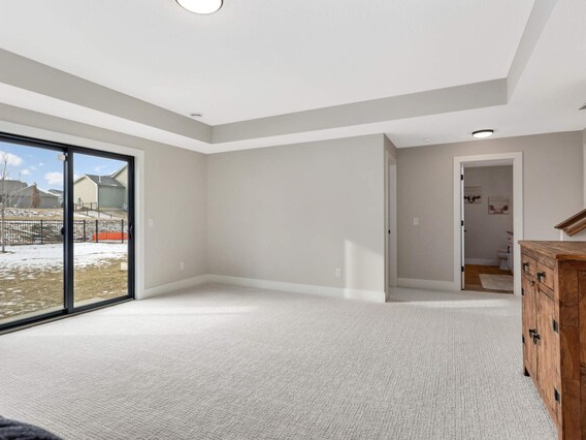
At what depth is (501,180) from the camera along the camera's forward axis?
8.12 m

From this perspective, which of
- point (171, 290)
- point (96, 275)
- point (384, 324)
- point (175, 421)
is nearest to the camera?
point (175, 421)

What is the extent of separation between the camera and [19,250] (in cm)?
364

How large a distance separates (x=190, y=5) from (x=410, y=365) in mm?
3107

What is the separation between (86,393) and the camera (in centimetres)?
231

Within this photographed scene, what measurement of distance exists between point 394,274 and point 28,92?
5.38 metres

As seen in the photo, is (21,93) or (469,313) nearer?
(21,93)

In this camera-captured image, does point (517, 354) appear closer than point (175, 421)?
No

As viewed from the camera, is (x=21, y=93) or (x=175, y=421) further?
(x=21, y=93)

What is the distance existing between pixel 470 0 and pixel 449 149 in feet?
11.4

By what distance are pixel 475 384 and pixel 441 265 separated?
3283 mm

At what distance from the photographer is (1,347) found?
10.1 feet

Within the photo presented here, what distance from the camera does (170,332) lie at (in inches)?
138

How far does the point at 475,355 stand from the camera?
2.98 meters

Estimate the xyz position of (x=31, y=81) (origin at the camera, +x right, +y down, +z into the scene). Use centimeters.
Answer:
(-238, -126, 304)

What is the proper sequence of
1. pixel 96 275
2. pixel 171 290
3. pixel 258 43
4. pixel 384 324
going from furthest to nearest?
pixel 171 290 > pixel 96 275 > pixel 384 324 > pixel 258 43

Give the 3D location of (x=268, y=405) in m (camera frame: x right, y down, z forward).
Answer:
(-0.16, 1.19, 2.20)

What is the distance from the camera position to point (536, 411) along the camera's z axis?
214 cm

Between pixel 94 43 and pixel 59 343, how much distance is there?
2717mm

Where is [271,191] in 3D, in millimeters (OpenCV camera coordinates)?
(-352, -464, 5602)

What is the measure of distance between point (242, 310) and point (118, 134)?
289 centimetres

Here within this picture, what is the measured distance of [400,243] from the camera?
5.87 m

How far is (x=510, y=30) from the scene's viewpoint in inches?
104
